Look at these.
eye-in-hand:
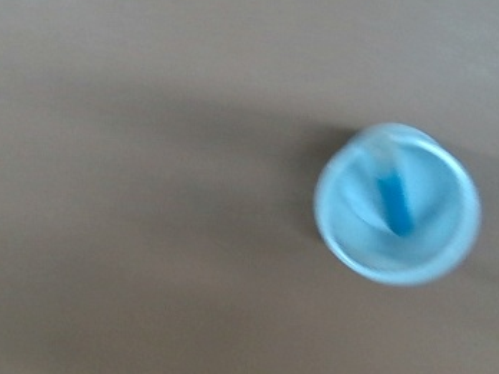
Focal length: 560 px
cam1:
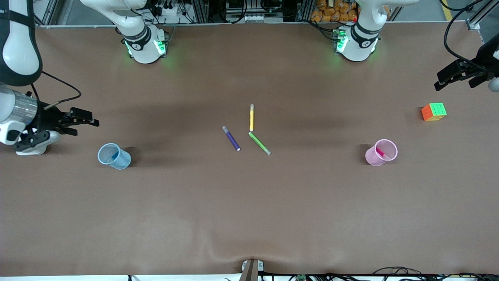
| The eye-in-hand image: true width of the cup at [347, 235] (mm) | 95 |
